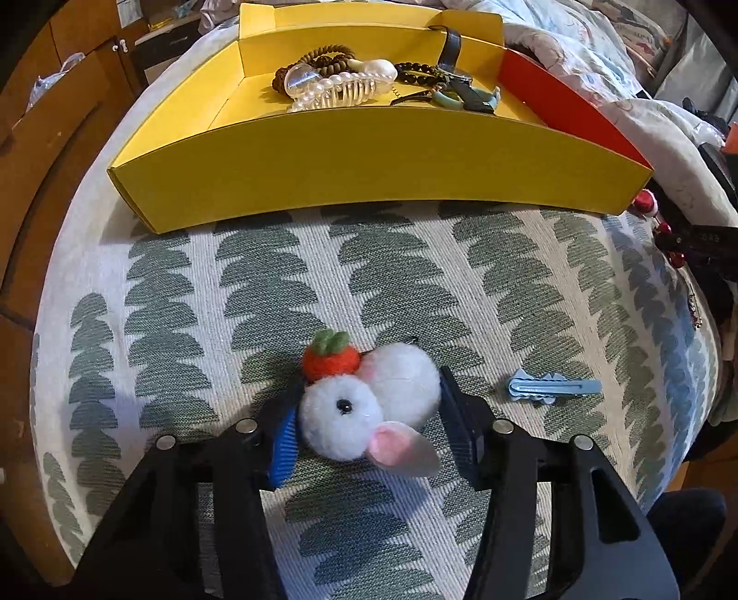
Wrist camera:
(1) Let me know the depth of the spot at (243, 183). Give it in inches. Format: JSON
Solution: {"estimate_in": 4.6}
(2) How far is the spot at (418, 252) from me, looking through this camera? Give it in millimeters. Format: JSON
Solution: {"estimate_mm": 148}
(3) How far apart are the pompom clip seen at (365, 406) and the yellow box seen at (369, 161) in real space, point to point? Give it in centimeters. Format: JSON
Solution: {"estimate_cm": 10.0}
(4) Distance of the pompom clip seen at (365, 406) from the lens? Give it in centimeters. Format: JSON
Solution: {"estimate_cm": 9.1}
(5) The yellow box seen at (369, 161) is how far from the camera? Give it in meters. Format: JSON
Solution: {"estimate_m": 0.116}
